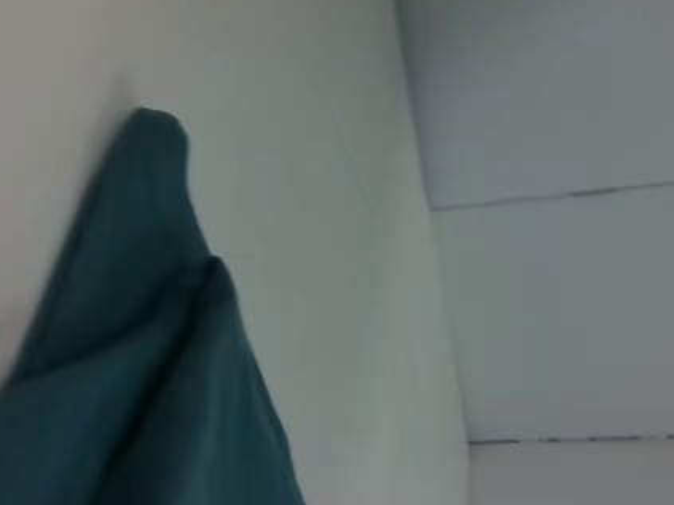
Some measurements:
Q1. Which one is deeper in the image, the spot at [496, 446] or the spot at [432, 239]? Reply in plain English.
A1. My answer is the spot at [496, 446].

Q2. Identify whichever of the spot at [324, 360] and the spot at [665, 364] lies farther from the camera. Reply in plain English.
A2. That would be the spot at [665, 364].

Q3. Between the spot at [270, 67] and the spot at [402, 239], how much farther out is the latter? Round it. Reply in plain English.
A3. 38 cm behind.

